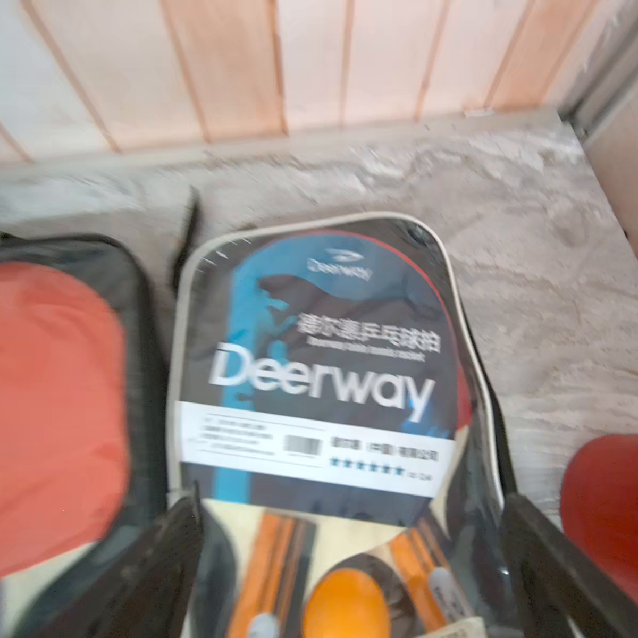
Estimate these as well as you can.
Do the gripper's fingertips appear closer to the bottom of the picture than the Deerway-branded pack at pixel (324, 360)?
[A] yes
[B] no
[A]
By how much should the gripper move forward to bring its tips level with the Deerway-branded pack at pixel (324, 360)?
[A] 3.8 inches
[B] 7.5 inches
[A]
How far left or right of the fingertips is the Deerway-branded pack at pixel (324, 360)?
left by 0.8 inches
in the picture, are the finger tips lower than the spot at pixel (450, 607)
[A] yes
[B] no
[B]
